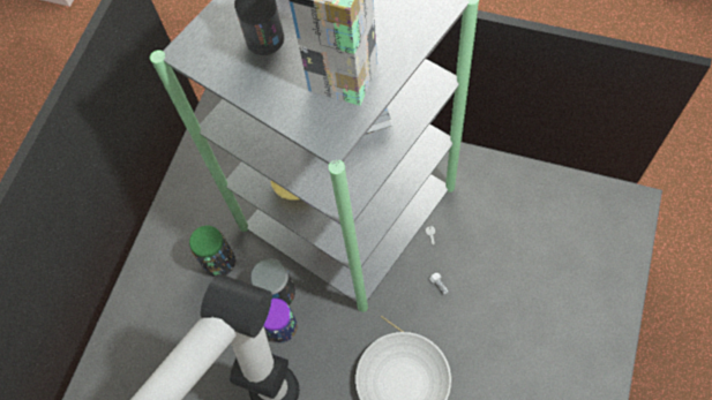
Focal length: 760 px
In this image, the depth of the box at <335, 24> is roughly 2.8 feet.
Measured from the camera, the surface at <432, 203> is 5.2 feet away.
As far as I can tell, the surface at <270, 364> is 4.1 feet from the camera.
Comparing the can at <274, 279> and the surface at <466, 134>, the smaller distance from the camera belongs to the can at <274, 279>.
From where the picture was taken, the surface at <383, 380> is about 4.7 feet away.
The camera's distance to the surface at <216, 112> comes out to 4.1 feet.
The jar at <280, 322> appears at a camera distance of 4.6 feet.
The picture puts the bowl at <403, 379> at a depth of 4.7 feet.
